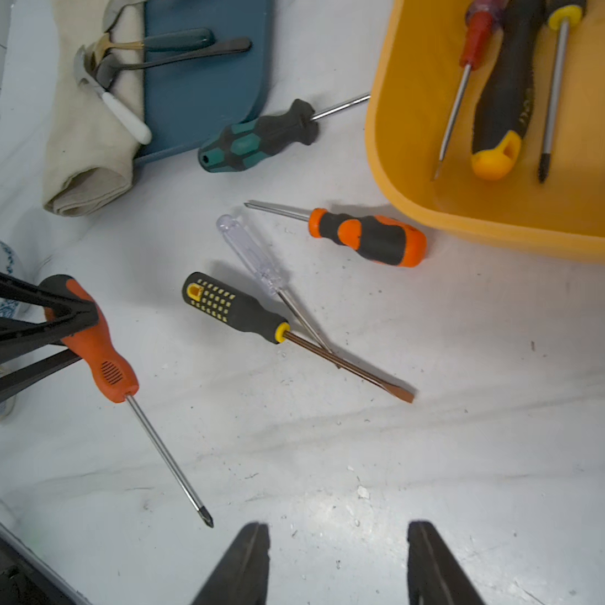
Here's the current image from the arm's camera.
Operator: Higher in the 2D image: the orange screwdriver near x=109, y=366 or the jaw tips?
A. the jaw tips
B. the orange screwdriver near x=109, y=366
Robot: B. the orange screwdriver near x=109, y=366
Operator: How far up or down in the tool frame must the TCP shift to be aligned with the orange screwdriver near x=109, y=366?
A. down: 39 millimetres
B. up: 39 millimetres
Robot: A. down: 39 millimetres
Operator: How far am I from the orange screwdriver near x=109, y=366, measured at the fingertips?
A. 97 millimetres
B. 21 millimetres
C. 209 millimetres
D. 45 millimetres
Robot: C. 209 millimetres
